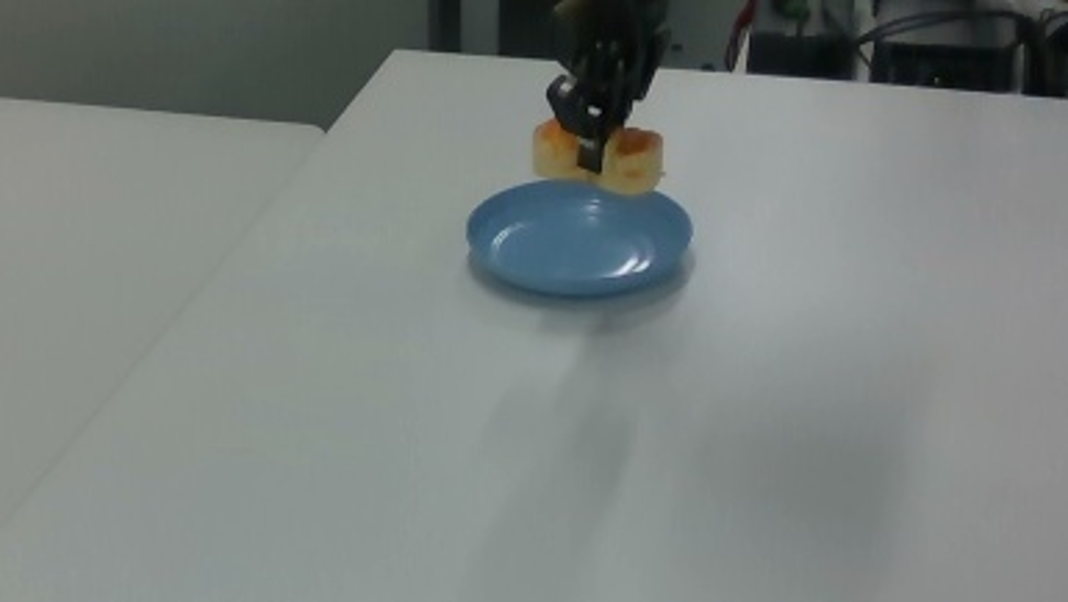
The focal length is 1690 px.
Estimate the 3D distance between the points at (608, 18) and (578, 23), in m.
0.027
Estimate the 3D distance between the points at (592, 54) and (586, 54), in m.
0.004
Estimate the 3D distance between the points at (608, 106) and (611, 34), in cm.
7.0
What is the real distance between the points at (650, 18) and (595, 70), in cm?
5.6
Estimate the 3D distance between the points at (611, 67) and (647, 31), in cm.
4.1
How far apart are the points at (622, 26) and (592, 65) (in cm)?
3.9
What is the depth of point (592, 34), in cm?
126.3
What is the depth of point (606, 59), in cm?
128.7
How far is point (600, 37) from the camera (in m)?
1.261
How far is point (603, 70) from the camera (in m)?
1.292
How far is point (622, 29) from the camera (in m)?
1.253
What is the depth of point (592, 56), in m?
1.276
